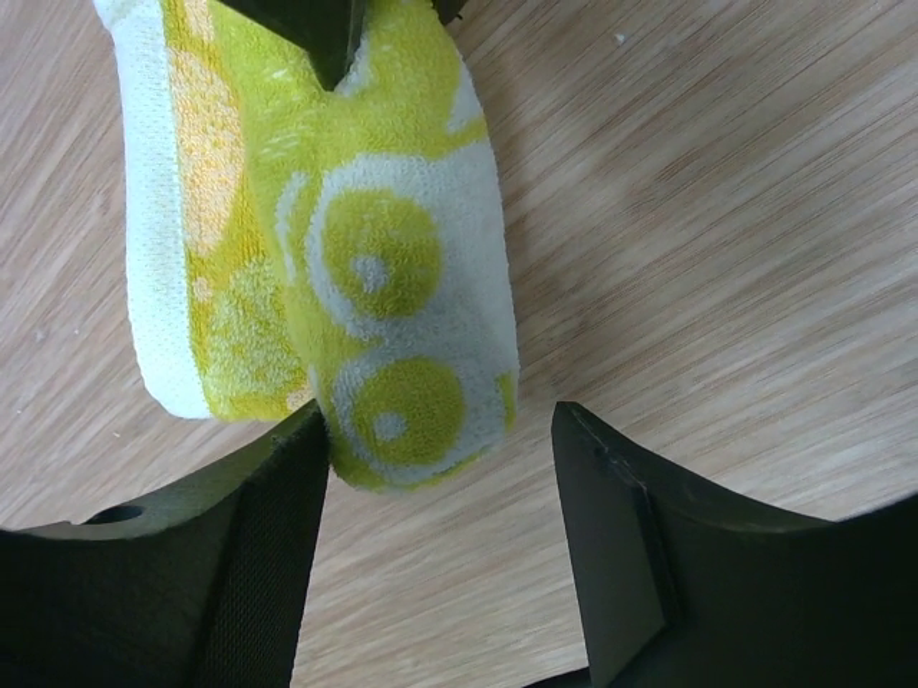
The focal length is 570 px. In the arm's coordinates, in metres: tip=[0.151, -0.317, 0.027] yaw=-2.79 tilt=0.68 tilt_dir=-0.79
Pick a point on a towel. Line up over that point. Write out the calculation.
Towel: at (362, 187)
Spot straight below the gripper: (447, 416)
Gap right in the picture: about -0.006 m
Gap up in the picture: about 0.057 m
Picture right, in the arm's axes = (cos(yaw), sin(yaw)) = (cos(-2.79), sin(-2.79)) = (-0.939, -0.344)
Picture up, in the arm's axes = (-sin(yaw), cos(yaw)) = (0.344, -0.939)
Move = gap right * picture right + gap up * picture up = -0.006 * (-0.939, -0.344) + 0.057 * (0.344, -0.939) = (0.025, -0.051) m
Goal = tip + move = (0.151, -0.317) + (0.025, -0.051) = (0.176, -0.368) m
Length of the move = sqrt(0.025^2 + (-0.051)^2) = 0.057 m
Lined up before moving (within 0.02 m)? 0.057 >= 0.02, so no
